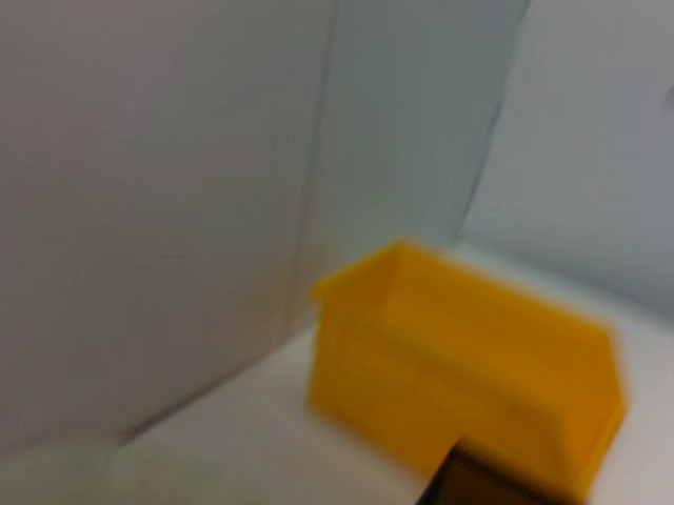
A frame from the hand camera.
Any idea how wide the trash can is? -> 9.3 inches
i need the depth for the trash can -> 16.9 inches
